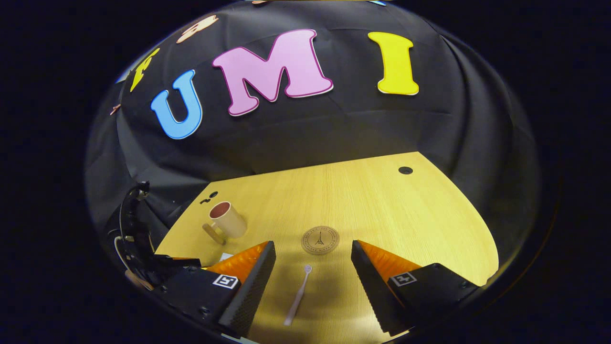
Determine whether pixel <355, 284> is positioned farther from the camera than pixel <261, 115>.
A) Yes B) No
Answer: B)
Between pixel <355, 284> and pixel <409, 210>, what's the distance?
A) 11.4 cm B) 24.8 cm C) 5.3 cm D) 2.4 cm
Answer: B)
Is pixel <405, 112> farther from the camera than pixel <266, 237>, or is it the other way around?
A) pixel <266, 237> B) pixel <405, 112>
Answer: B)
